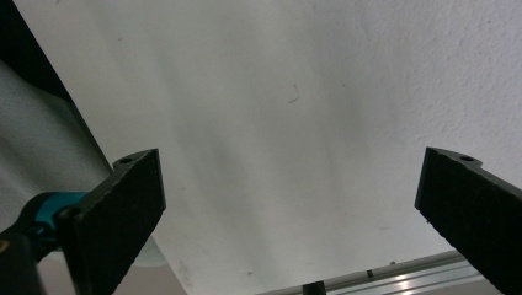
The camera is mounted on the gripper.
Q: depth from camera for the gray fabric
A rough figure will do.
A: That's 20 cm.
